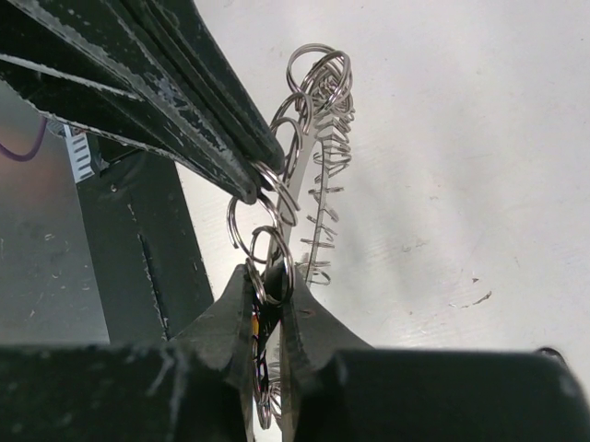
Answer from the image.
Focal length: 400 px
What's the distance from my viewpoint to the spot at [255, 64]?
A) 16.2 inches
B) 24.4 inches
A)
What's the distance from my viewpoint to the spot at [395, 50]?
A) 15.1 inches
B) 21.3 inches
A)
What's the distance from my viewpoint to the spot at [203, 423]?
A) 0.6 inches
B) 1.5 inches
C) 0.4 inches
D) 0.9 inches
B)
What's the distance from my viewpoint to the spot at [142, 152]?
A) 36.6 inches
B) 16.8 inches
B)
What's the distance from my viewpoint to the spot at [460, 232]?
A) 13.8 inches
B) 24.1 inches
A)
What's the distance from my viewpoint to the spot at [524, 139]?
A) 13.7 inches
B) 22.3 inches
A)
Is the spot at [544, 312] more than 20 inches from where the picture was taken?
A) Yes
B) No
B)
